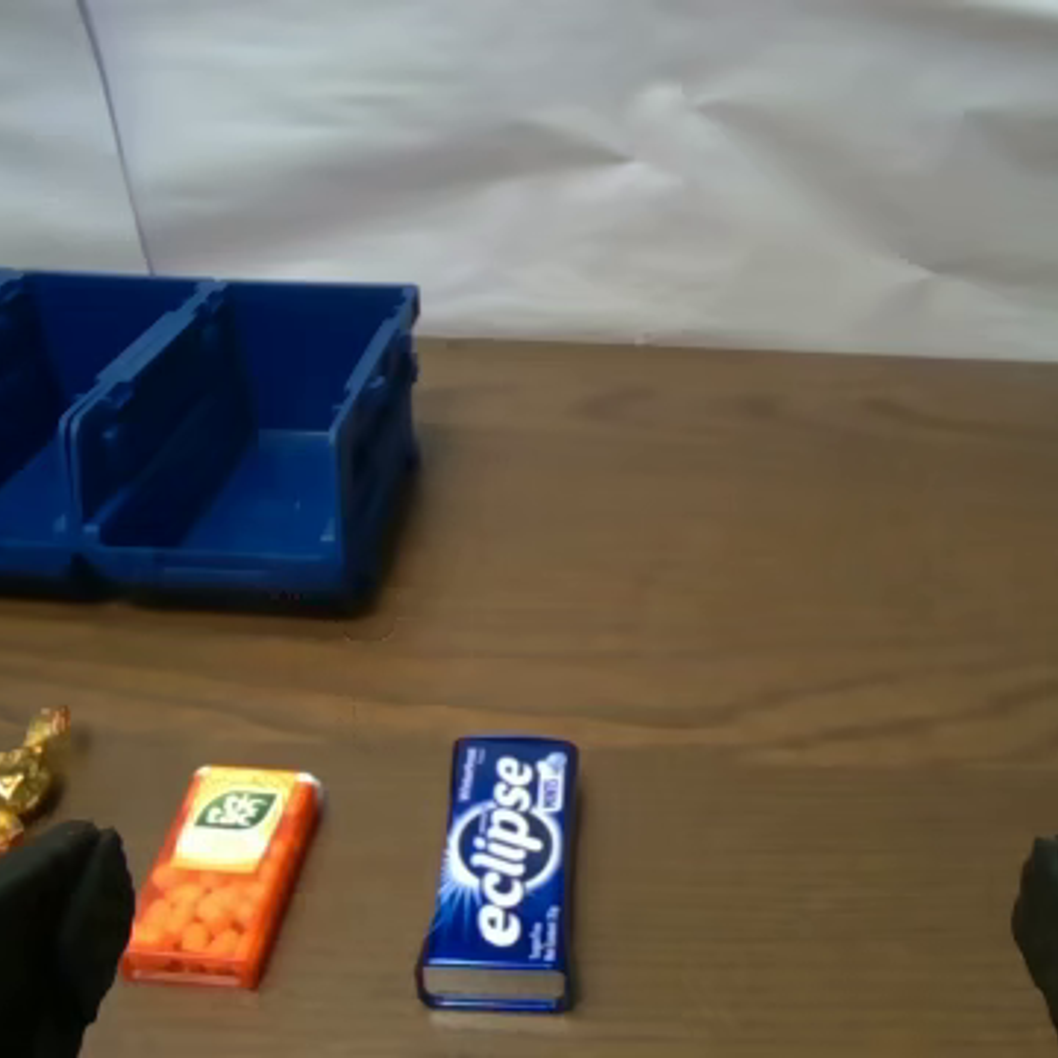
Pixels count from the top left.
Relative to the photo, should the blue mint tin located at [492, 959] be pushed down or up so it arrives at the blue tray located at [69, 427]? Answer: up
In the frame, is the blue mint tin located at [492, 959] to the right or to the left of the blue tray located at [69, 427]? Answer: right
In this wrist-camera shot, is the orange box located at [218, 883] to the right or the left of the blue mint tin located at [492, 959]? Answer: left
Relative to the photo, should the orange box located at [218, 883] be pushed down or up so it arrives at the blue tray located at [69, 427]? Answer: up
Does the orange box located at [218, 883] have a width above 2 centimeters? Answer: yep
